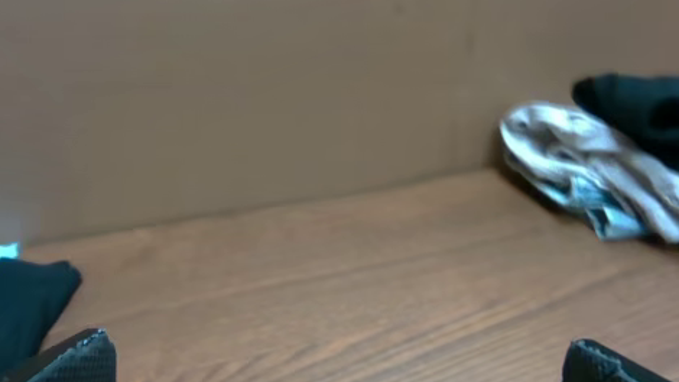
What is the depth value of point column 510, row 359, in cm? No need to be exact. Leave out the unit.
39
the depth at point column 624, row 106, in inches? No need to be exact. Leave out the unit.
20
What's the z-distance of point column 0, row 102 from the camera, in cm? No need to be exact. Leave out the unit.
48
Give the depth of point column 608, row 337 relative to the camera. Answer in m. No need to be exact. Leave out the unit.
0.41
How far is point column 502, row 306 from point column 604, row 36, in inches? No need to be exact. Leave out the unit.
17
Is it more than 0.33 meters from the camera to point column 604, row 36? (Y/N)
Y
